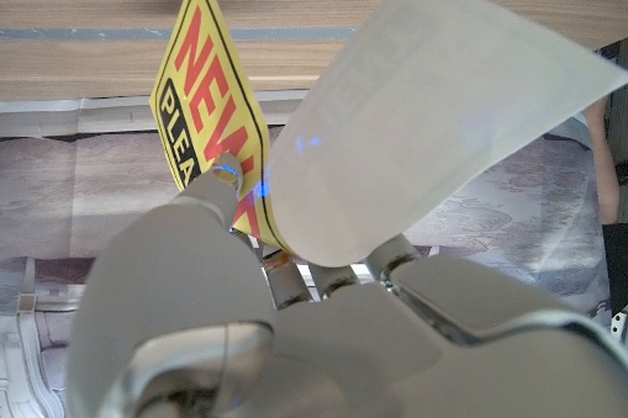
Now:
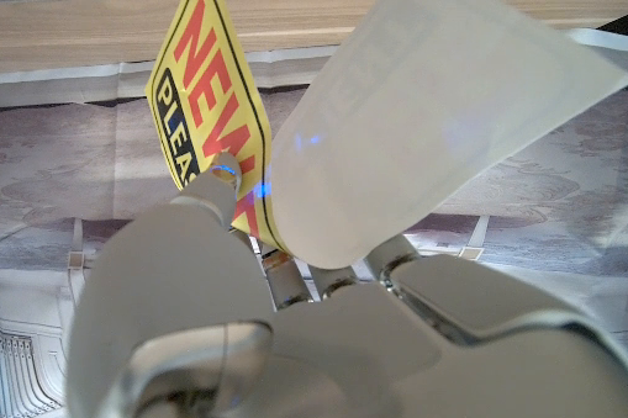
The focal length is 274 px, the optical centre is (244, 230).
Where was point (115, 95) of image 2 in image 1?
[75, 130]
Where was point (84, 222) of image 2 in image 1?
[37, 261]
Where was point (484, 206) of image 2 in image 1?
[434, 237]
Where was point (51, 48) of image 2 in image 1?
[5, 83]
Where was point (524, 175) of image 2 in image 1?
[466, 209]
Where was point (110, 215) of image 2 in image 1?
[66, 253]
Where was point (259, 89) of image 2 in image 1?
hidden
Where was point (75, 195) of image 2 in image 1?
[28, 232]
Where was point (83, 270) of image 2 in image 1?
[34, 314]
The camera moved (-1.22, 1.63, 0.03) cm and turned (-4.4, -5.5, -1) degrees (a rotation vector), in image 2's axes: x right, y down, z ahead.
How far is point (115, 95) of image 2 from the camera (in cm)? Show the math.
In image 1: (75, 130)
Lens distortion: small, but non-square pixels can throw off triangulation
Depth ≈ 41.5 cm
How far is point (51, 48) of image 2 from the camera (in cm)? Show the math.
In image 1: (5, 83)
Lens distortion: small, but non-square pixels can throw off triangulation
Depth ≈ 36.3 cm
